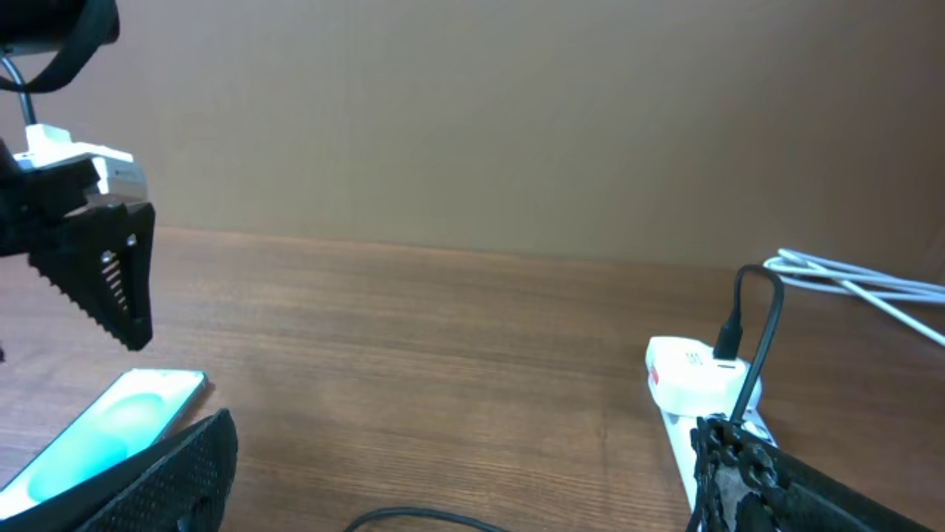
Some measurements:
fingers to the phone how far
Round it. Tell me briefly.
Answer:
36cm in a straight line.
